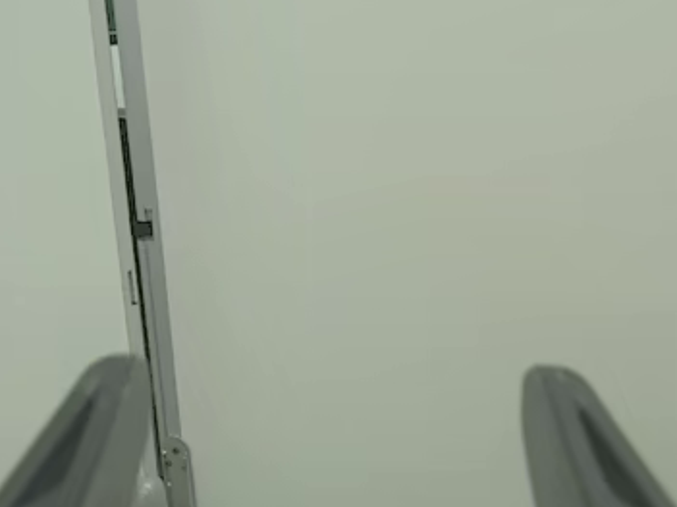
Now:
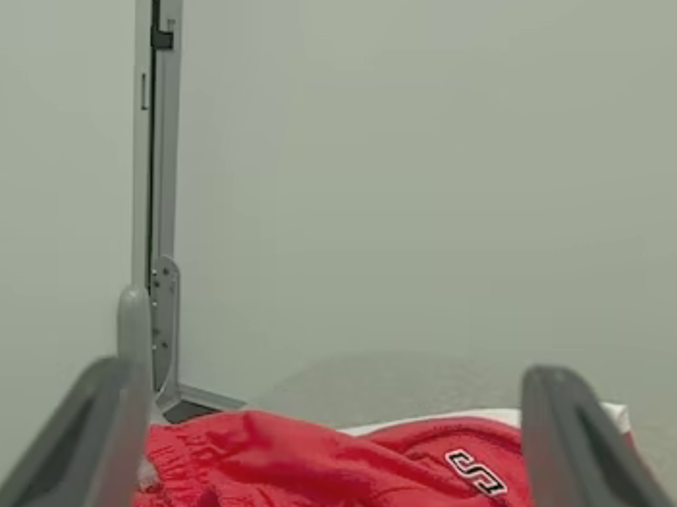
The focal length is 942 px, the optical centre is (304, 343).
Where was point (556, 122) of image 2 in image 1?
[537, 254]
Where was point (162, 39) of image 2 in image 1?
[142, 227]
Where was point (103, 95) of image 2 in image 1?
[91, 298]
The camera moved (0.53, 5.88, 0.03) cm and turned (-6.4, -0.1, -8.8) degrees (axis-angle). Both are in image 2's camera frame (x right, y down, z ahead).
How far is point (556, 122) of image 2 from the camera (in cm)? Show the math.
Same point in image 1: (537, 254)
Lens distortion: small
With the camera's turn undone = (537, 254) rotated by (6.4, 0.1, 8.8) degrees = (561, 184)
Disparity in y = 184 - 122 = 62 px
Pixels from centre = 184 - 343 = -159 px
Depth = (focal length · move down - pixels from centre · move ahead) / disparity = (942 · 5.88 - (-159) · 0.03) / 62 = (5538.96 - (-4.77)) / 62 = 5543.73 / 62 = 89.4 cm
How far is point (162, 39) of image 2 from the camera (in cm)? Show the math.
Same point in image 1: (142, 227)
Lens distortion: small
With the camera's turn undone = (142, 227) rotated by (6.4, 0.1, 8.8) degrees = (168, 95)
Disparity in y = 95 - 39 = 56 px
Pixels from centre = 95 - 343 = -248 px
Depth = (focal length · move down - pixels from centre · move ahead) / disparity = (942 · 5.88 - (-248) · 0.03) / 56 = (5538.96 - (-7.44)) / 56 = 5546.4 / 56 = 99.0 cm
